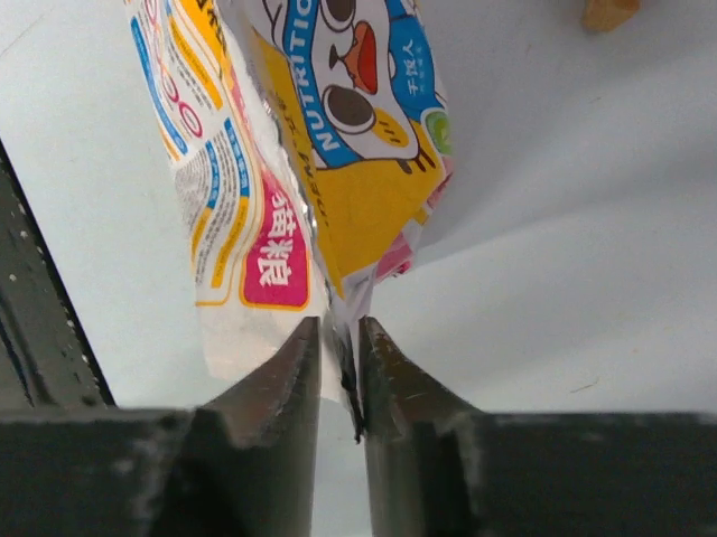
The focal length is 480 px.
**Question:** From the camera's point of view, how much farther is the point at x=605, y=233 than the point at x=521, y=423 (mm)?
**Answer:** ~372 mm.

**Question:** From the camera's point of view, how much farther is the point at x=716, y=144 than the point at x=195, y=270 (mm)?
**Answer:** ~192 mm.

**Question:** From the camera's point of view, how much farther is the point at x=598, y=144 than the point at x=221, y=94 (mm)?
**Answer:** ~206 mm.

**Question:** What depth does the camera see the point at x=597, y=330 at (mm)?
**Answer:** ~416 mm.

